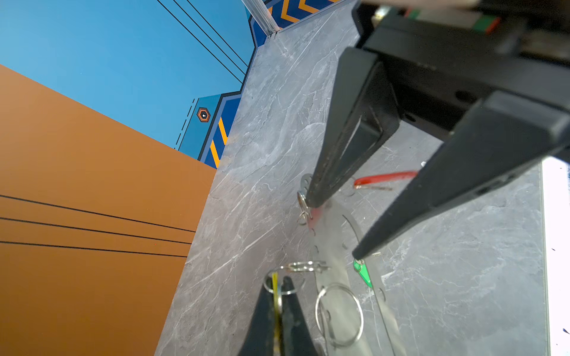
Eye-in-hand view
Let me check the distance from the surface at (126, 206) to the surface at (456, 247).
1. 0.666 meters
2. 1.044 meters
1.
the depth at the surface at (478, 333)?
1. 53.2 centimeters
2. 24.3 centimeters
2.
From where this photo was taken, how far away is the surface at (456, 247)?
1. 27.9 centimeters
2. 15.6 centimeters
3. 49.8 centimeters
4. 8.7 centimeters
1.
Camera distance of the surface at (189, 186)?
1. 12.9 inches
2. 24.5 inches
2.
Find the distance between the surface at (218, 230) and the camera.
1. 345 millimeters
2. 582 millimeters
2.
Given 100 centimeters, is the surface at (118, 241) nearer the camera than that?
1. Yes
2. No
1.
